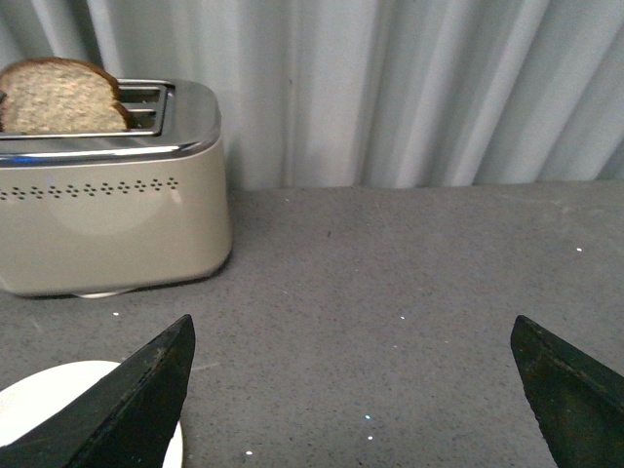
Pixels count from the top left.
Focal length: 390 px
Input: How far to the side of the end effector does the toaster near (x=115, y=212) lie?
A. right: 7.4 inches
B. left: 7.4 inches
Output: B.
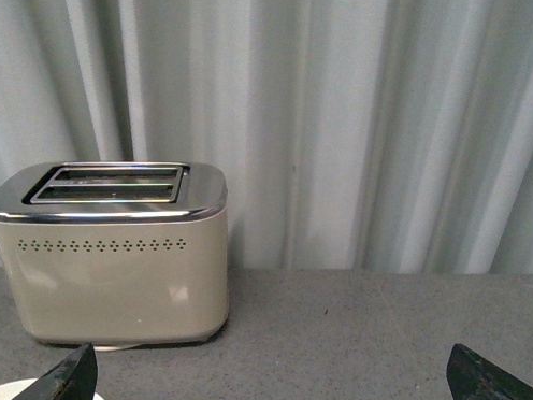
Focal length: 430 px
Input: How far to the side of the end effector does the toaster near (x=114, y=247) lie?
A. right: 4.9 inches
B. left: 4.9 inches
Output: B.
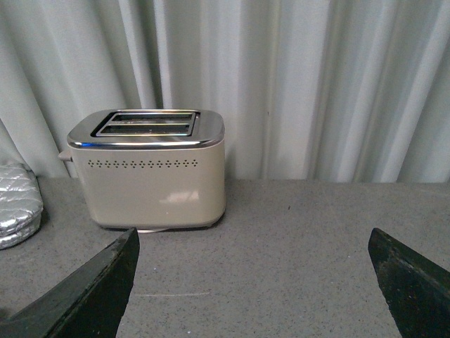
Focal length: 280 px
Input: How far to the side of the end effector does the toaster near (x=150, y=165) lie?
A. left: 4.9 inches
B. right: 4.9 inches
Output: A.
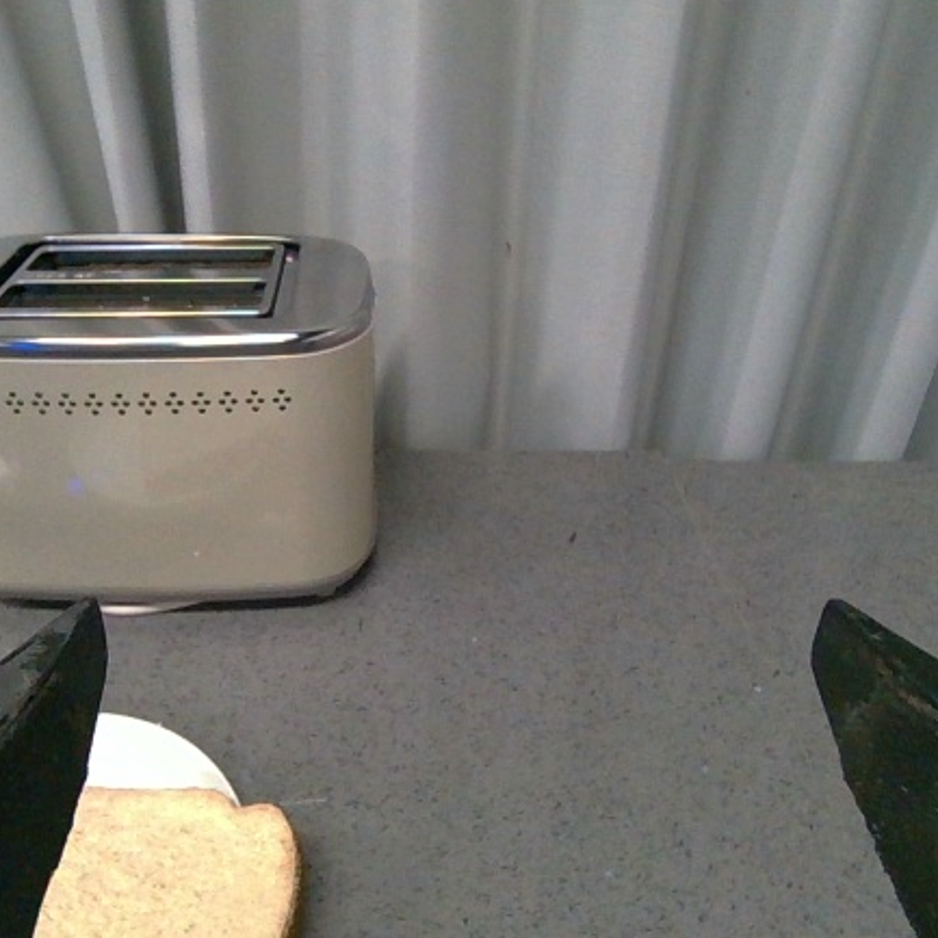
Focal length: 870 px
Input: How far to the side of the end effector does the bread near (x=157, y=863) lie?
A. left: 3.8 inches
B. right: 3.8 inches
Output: A.
